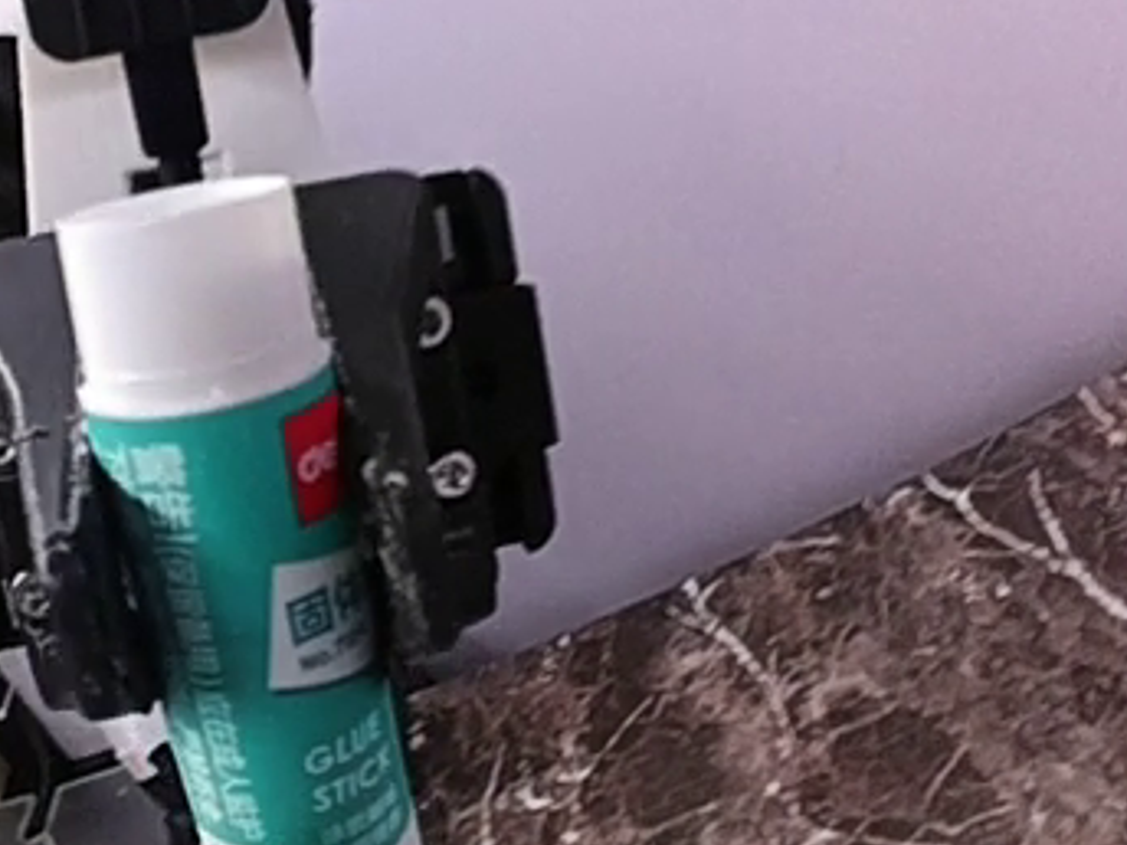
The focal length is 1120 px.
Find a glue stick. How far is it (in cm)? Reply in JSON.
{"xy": [204, 368], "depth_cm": 9.1}
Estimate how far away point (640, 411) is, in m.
0.667
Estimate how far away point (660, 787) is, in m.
0.527
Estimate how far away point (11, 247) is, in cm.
14.5
